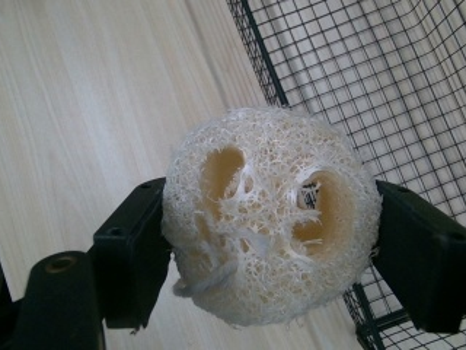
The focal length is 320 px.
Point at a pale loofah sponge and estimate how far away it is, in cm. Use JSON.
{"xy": [271, 199], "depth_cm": 7.9}
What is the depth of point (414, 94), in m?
0.262
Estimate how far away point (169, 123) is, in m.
0.269
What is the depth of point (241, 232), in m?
0.078
